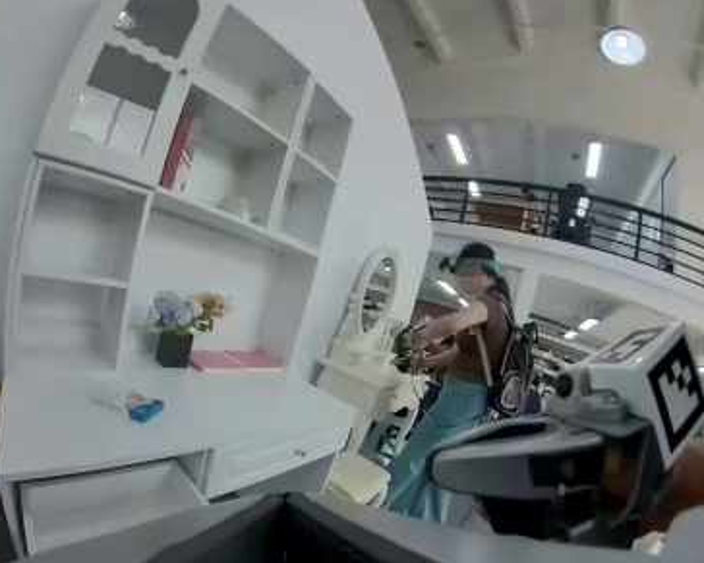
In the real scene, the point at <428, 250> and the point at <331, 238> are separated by 5.3 ft, point to point.
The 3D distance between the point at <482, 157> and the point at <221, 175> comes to 16.0 ft.
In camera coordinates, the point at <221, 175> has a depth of 3.5 ft.
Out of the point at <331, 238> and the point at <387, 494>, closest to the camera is the point at <387, 494>.
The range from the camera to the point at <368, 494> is 3.4 ft.
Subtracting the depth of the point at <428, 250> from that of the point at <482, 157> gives 5.8 ft.
